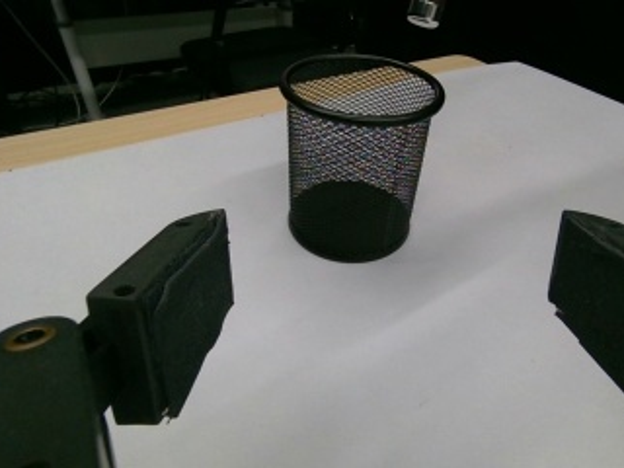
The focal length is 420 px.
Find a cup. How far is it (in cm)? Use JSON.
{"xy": [361, 158], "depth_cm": 21.8}
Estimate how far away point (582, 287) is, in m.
0.09
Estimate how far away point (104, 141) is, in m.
0.38
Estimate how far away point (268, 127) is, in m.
0.39
